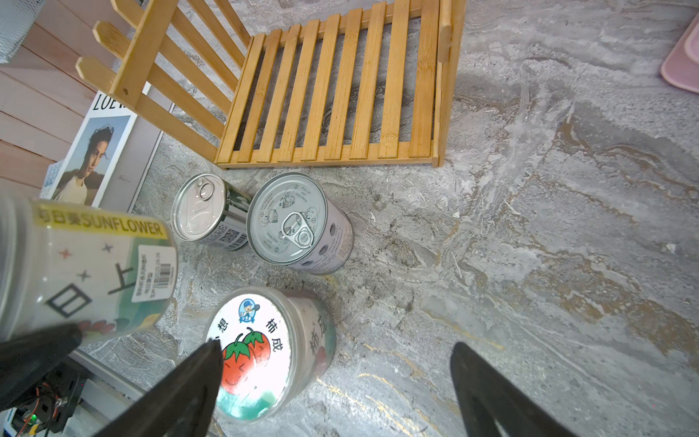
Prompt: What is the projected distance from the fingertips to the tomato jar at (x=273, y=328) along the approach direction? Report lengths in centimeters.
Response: 5.8 centimeters.

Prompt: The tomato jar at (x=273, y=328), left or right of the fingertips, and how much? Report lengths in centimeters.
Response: Left 4.5 centimeters.

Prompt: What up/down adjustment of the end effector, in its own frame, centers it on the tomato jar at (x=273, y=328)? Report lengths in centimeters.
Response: Down 5.6 centimeters.

